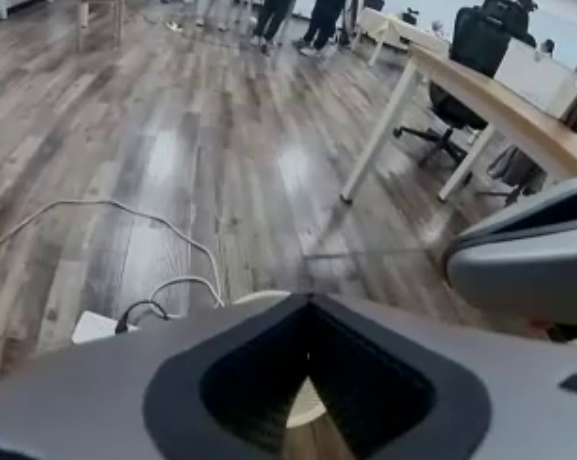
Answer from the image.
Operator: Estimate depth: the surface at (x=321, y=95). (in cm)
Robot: approximately 214.8 cm
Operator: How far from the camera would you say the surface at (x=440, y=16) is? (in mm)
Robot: approximately 4456 mm
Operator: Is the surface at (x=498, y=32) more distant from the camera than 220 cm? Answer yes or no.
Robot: no
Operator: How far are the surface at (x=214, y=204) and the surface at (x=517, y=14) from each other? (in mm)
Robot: approximately 1846 mm
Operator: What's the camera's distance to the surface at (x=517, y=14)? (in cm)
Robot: approximately 95.8 cm
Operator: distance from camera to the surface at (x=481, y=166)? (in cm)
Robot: approximately 210.6 cm
